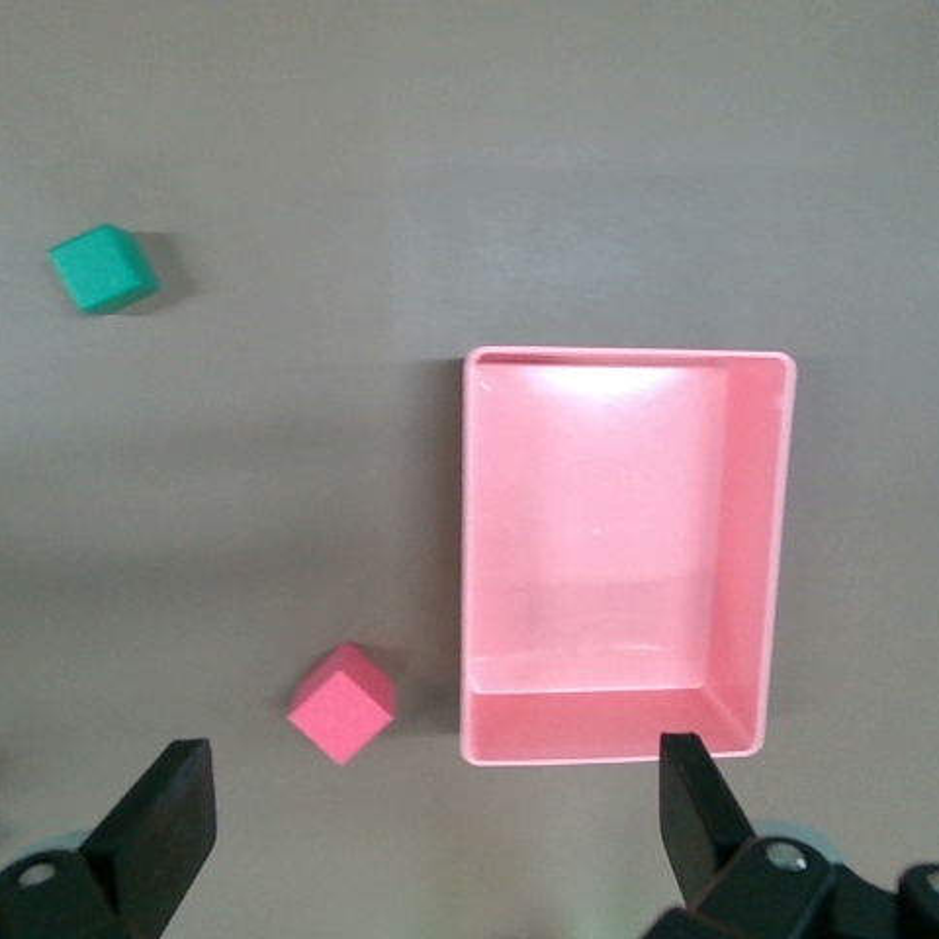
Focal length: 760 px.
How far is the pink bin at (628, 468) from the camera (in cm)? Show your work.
Physical size ≈ 25.6 cm
Edges: (465, 555), (778, 558)
Apparent size = √((778 − 465)² + (558 − 555)²) = 313 px
Depth = focal length × physical size ÷ apparent size = 760 × 25.6 ÷ 313 = 62.2 cm
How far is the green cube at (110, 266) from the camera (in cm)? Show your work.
Physical size ≈ 6.1 cm
Edges: (66, 288), (141, 251)
Apparent size = √((141 − 66)² + (288 − 251)²) = 84 px
Depth = focal length × physical size ÷ apparent size = 760 × 6.1 ÷ 84 = 55.2 cm
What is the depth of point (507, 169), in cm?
60.5
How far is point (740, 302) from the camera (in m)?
0.639
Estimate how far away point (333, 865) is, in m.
0.703
